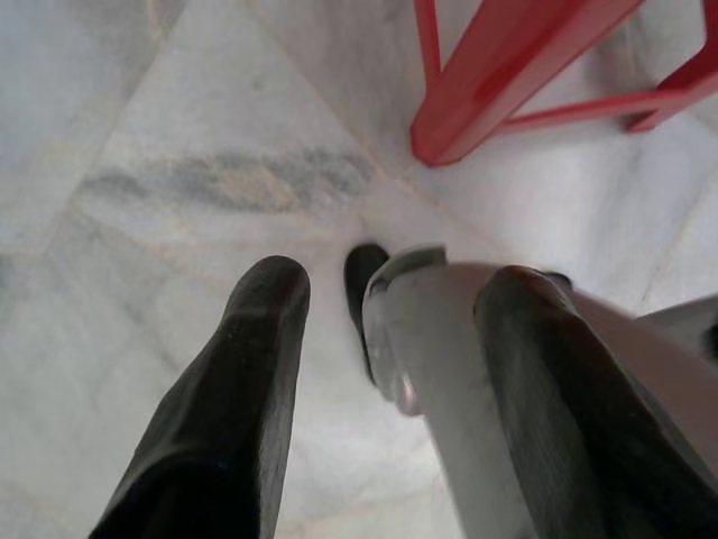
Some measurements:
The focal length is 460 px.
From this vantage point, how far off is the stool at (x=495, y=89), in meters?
Approx. 0.382m.
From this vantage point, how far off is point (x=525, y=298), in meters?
Approx. 0.087m.
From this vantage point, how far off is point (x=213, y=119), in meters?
Approx. 0.611m.
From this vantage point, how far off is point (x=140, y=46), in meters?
Approx. 0.600m.
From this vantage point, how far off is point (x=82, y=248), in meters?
Approx. 0.620m.
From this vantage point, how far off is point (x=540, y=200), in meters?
Approx. 0.637m.
